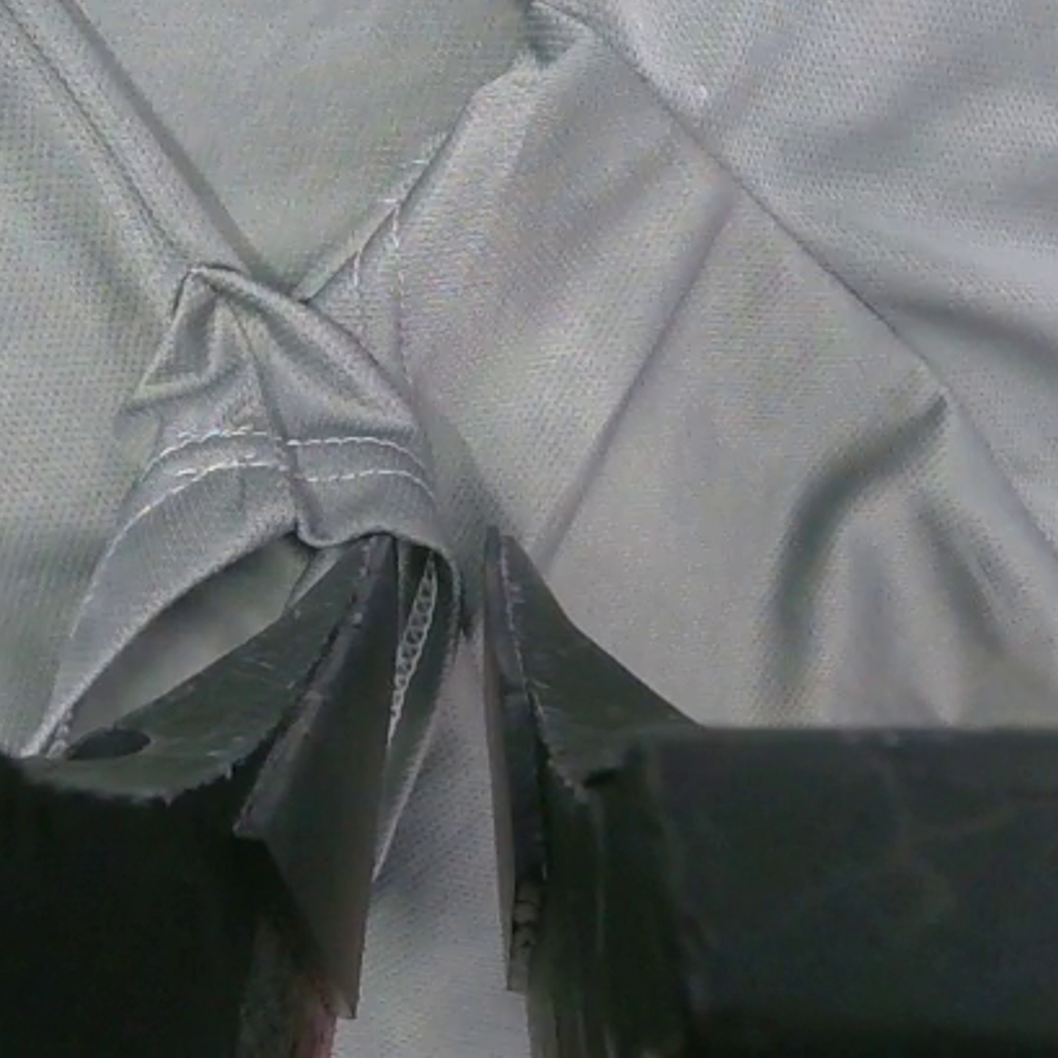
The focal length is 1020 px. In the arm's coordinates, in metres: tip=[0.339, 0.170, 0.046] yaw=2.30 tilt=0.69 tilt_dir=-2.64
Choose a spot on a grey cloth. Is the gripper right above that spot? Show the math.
Grey cloth: pixel (151, 210)
Where the gripper would land: (428, 538)
Offset right in the picture ≈ -0.040 m
Offset up in the picture ≈ 0.049 m
Picture right, in the arm's axes = (cos(yaw), sin(yaw)) = (cos(2.30), sin(2.30)) = (-0.666, 0.746)
Picture up, in the arm's axes = (-sin(yaw), cos(yaw)) = (-0.746, -0.666)
Move = offset right × picture right + offset up × picture up = -0.040 × (-0.666, 0.746) + 0.049 × (-0.746, -0.666) = (-0.010, -0.062) m
Goal = tip + move = (0.339, 0.170) + (-0.010, -0.062) = (0.329, 0.108) m
Distance to move = √((-0.010)² + (-0.062)²) = 0.063 m
Lined up (within 0.02 m)? 0.063 ≥ 0.02, so no
